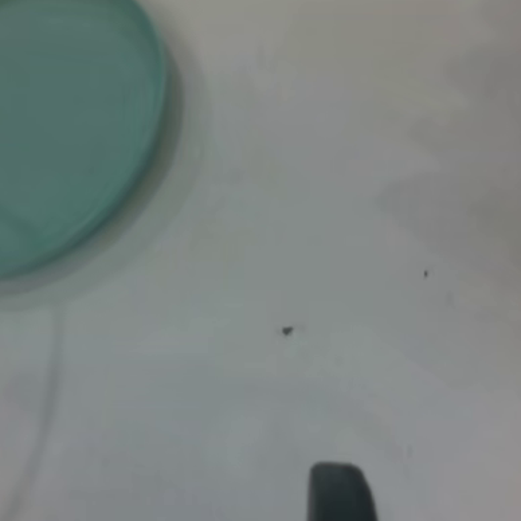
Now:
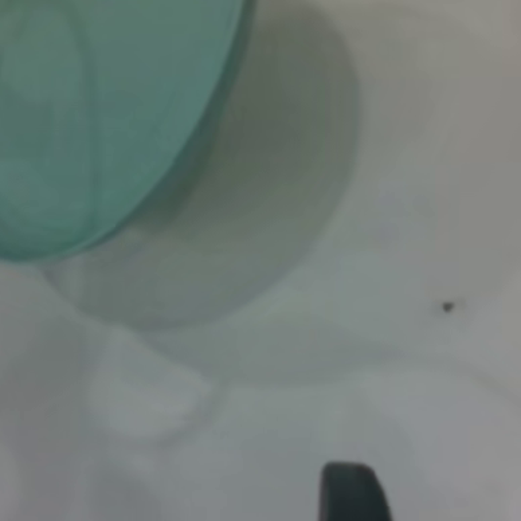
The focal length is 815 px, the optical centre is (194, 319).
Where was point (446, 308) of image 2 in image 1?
[285, 332]
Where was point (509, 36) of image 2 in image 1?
[351, 91]
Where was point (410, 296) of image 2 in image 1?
[256, 320]
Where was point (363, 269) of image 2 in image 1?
[216, 295]
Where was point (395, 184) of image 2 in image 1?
[248, 218]
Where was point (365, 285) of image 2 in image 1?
[218, 309]
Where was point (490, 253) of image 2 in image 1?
[327, 284]
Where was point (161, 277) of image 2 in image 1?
[28, 296]
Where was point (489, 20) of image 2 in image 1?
[335, 75]
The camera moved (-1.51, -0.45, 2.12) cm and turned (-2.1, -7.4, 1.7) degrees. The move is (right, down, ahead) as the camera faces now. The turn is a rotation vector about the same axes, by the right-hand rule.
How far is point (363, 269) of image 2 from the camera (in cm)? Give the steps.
In image 1: (216, 295)
Lens distortion: small
Without the rotation = (216, 295) rotated by (2.1, 7.4, -1.7) degrees = (321, 262)
Parallax in x = 321 − 363 = -42 px
Pixels from centre = 321 − 194 = 127 px
Depth = (focal length × move right − pixels from centre × move ahead) ÷ parallax = (815 × (-1.51) − 127 × 2.12) ÷ (-42) = (-1230.65 − 269.24) ÷ (-42) = -1499.89 ÷ (-42) = 35.7 cm
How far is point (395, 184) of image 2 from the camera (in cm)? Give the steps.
In image 1: (248, 218)
Lens distortion: small
Without the rotation = (248, 218) rotated by (2.1, 7.4, -1.7) degrees = (352, 182)
Parallax in x = 352 − 395 = -43 px
Pixels from centre = 352 − 194 = 158 px
Depth = (focal length × move right − pixels from centre × move ahead) ÷ parallax = (815 × (-1.51) − 158 × 2.12) ÷ (-43) = (-1230.65 − 334.96) ÷ (-43) = -1565.61 ÷ (-43) = 36.4 cm
